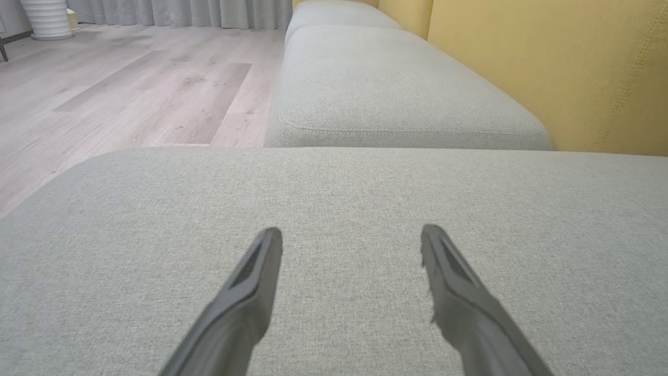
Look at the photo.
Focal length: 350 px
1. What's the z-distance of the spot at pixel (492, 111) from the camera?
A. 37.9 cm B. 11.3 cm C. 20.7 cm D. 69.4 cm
D
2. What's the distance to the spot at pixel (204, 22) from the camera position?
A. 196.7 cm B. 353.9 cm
B
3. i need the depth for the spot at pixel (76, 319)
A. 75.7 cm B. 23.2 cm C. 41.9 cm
B
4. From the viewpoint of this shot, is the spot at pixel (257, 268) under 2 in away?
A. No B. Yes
A
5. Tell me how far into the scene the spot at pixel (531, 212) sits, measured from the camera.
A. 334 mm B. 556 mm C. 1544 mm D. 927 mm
A
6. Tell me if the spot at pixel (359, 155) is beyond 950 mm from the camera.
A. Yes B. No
B
